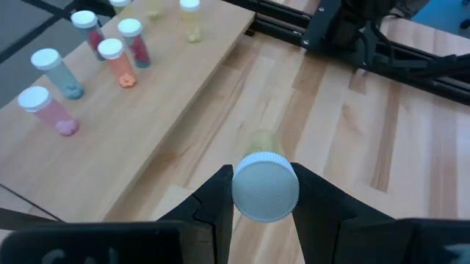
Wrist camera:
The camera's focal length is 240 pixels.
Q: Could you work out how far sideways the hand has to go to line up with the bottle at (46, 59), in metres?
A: left by 0.215 metres
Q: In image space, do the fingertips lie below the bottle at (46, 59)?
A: yes
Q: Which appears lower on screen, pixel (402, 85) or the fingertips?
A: the fingertips
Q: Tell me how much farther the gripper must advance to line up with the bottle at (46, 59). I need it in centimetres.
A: about 16.6 centimetres
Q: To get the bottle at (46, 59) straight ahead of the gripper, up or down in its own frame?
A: up
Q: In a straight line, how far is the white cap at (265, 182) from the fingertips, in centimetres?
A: about 2.1 centimetres
